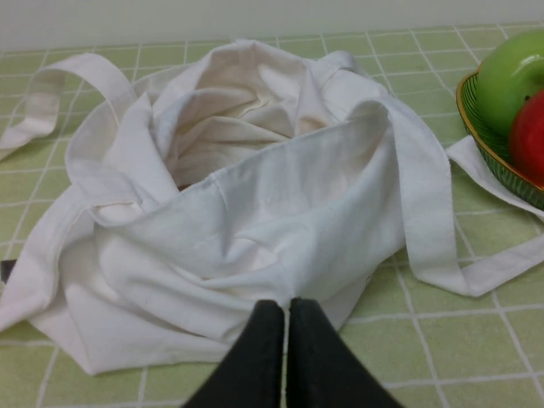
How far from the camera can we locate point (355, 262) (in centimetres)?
26.2

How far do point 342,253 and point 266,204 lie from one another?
0.152 feet

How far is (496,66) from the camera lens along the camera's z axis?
36.3 centimetres

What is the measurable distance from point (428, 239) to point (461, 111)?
141 millimetres

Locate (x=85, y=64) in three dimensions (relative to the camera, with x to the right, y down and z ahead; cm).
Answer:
(-12.3, -9.2, 34.2)

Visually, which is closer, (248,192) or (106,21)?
(248,192)

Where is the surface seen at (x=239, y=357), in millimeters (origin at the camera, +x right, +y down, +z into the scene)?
(-5, 26, 88)

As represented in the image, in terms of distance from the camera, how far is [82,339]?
25.7cm

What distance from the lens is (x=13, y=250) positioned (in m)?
0.327

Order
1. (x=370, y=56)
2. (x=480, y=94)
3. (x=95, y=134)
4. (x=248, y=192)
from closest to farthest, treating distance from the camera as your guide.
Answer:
(x=248, y=192) → (x=95, y=134) → (x=480, y=94) → (x=370, y=56)

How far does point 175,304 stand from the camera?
9.88 inches

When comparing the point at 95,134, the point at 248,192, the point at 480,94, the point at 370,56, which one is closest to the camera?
the point at 248,192

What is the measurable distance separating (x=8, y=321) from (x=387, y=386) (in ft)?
0.625

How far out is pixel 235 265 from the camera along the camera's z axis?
241 millimetres

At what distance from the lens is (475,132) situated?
1.121 feet

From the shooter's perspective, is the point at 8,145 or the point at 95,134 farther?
the point at 8,145

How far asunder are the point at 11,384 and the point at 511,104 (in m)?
0.351

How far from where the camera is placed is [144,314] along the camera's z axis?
26.3cm

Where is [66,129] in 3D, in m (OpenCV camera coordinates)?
(-0.171, -0.062, 0.430)

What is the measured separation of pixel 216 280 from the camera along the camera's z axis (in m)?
0.243

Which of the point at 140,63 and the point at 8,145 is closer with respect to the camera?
the point at 8,145

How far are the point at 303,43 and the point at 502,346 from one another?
37.3cm

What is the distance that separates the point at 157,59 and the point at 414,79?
253 mm
